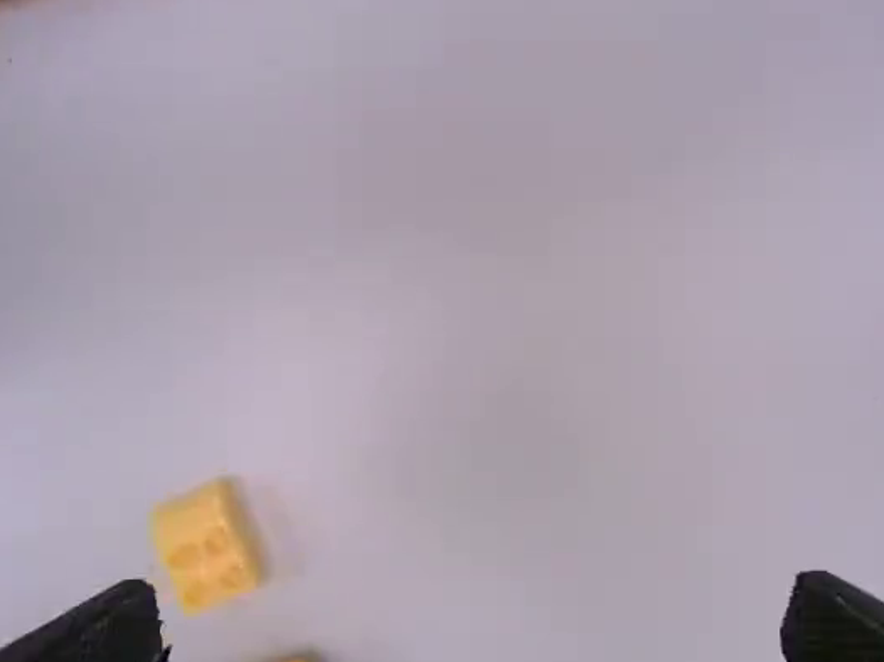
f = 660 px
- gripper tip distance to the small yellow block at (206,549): 20.7cm
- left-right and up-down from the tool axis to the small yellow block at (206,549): left by 10.9cm, down by 10.9cm
